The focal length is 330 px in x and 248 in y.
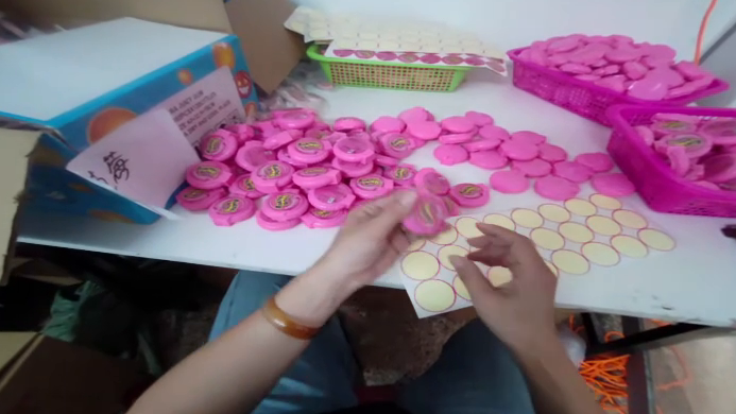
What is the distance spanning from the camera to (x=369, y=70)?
0.62 metres

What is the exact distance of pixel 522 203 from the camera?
0.44m

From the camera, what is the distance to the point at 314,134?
0.47 metres

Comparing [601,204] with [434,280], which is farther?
[601,204]

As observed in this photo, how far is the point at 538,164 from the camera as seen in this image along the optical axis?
479mm

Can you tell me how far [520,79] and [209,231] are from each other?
2.240 feet

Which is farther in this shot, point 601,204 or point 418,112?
point 418,112

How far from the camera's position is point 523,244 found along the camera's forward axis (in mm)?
309

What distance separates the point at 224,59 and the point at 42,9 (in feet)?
0.92

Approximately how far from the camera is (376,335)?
3.223 feet

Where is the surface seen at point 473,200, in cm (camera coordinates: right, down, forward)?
(13.7, -1.2, 42.4)

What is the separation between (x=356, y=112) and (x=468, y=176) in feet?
0.91

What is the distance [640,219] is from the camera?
41.5cm

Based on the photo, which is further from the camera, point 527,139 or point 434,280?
point 527,139

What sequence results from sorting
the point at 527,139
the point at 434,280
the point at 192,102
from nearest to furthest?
the point at 434,280 < the point at 192,102 < the point at 527,139

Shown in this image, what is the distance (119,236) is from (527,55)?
0.75m

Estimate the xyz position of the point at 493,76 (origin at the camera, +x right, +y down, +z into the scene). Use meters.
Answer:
(0.283, -0.392, 0.719)

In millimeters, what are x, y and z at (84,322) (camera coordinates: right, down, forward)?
(-697, 376, 877)

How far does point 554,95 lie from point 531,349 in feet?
1.98

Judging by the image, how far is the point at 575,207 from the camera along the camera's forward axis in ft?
1.42

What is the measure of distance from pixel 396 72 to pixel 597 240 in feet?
1.63

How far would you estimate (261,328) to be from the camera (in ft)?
0.72

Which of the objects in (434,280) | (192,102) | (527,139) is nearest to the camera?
(434,280)
